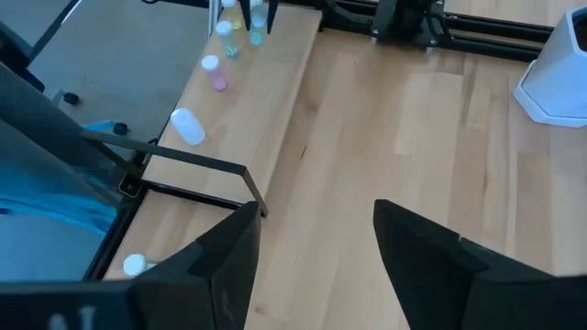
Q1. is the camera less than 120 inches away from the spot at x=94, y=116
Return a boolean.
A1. True

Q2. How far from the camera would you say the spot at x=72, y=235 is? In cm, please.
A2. That's 137.7 centimetres.

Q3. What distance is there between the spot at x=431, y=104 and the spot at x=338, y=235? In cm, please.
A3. My estimate is 28.8 centimetres.

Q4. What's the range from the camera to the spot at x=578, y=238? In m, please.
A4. Depth: 0.417 metres.

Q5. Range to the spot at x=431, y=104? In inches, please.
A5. Roughly 20.6 inches from the viewpoint.

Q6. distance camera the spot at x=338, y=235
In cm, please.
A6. Depth: 44.5 centimetres.

